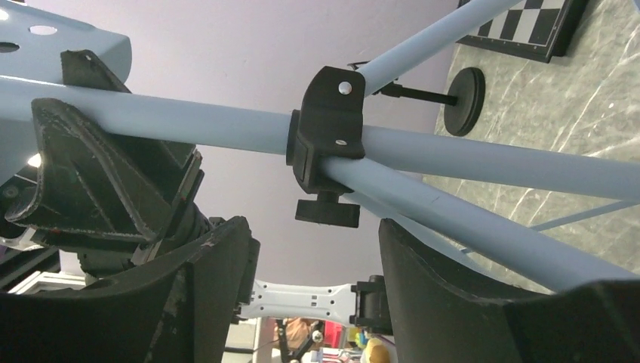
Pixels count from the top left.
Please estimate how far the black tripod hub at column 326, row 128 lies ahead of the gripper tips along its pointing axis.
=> ~2.0cm
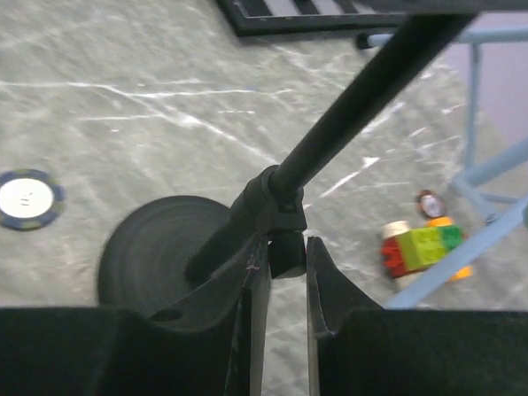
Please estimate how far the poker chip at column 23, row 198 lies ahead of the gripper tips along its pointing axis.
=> ~6.6cm
